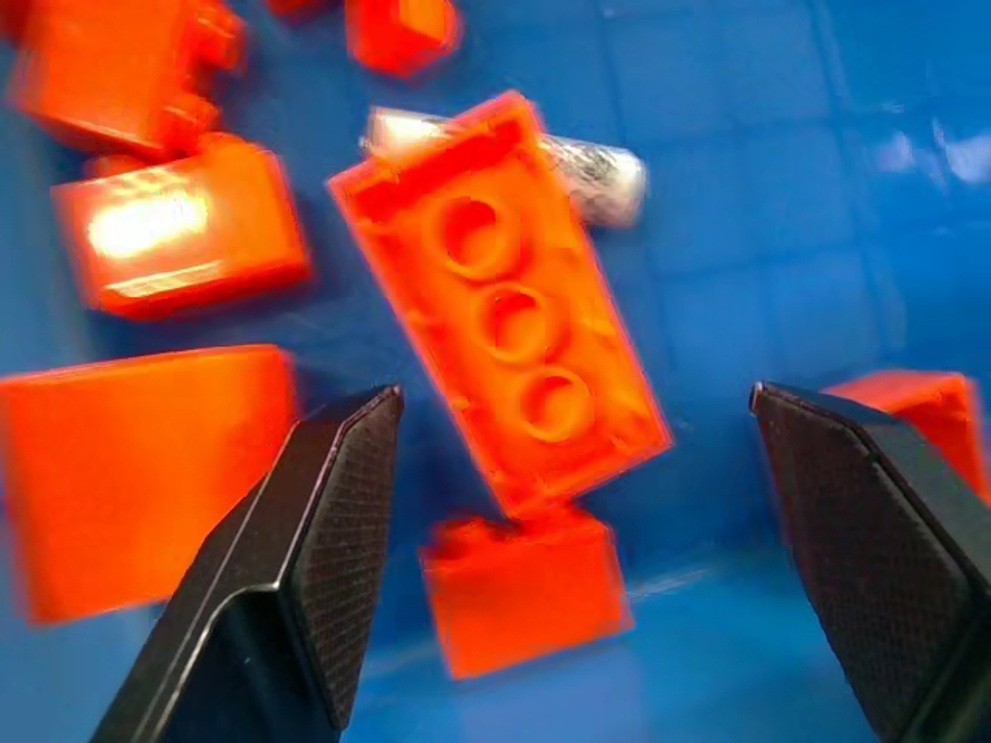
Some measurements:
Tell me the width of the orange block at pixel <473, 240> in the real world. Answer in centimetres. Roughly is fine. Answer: Maybe 3 centimetres.
